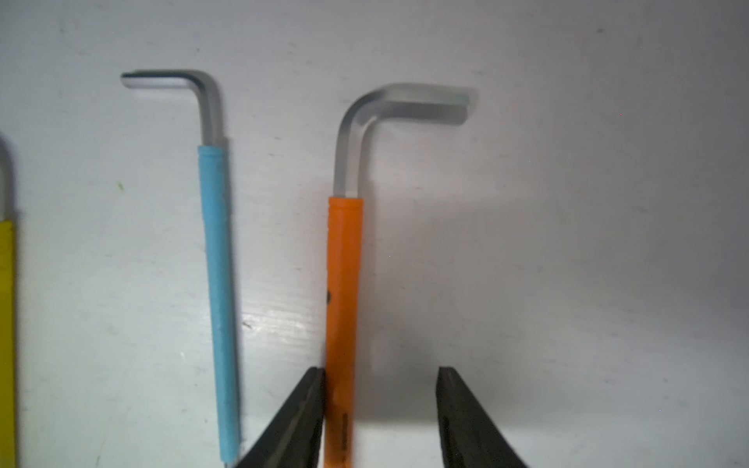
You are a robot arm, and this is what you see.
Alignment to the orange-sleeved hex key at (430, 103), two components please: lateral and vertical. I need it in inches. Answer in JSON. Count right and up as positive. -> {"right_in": 0.7, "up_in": 3.3}
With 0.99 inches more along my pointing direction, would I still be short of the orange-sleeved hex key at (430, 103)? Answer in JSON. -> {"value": true}
